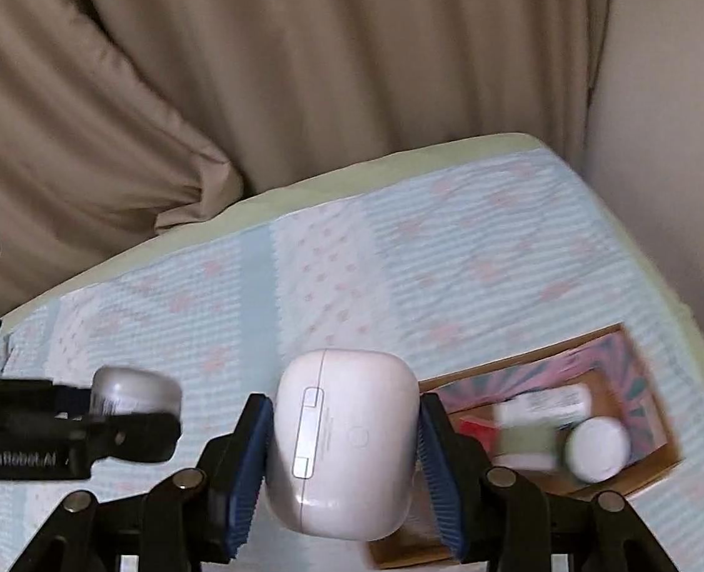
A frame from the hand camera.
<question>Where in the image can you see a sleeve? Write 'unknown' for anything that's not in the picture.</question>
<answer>unknown</answer>
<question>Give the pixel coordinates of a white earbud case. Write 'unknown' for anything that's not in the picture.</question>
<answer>(342,443)</answer>
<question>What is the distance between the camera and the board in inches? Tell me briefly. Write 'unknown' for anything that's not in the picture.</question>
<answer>unknown</answer>
